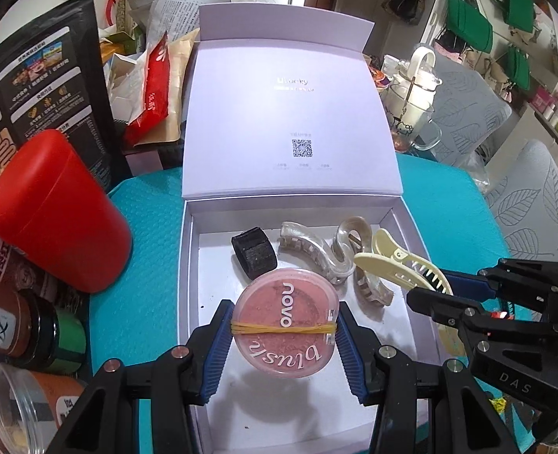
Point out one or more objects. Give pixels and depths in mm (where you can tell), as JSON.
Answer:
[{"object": "box lid", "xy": [290, 120], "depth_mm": 223}, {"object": "open lilac box", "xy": [189, 292], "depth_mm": 182}, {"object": "red canister", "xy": [55, 214]}, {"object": "black ring-shaped clip", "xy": [253, 253]}, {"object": "round pink blush compact", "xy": [286, 329], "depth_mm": 100}]

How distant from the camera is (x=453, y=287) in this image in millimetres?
134

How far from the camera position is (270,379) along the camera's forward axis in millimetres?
175

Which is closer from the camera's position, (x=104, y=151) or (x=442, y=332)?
(x=442, y=332)

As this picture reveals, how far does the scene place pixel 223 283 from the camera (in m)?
0.218

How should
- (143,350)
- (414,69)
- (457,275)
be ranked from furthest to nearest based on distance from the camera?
1. (414,69)
2. (143,350)
3. (457,275)

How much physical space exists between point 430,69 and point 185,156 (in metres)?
0.482

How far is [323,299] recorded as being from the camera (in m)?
0.105

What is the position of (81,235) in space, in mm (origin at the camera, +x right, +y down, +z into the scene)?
(-166, 4, 150)

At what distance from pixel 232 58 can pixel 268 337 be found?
11.24 inches

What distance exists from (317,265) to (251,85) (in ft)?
0.666

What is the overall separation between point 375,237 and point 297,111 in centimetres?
15.2

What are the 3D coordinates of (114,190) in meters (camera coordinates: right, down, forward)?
(-0.212, -0.051, 0.254)

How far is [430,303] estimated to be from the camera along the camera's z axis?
0.124m

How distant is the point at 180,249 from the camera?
17.4 centimetres

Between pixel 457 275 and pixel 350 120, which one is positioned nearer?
pixel 457 275

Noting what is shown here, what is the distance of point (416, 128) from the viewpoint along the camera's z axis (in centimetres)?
33.4

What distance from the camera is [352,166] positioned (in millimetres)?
226
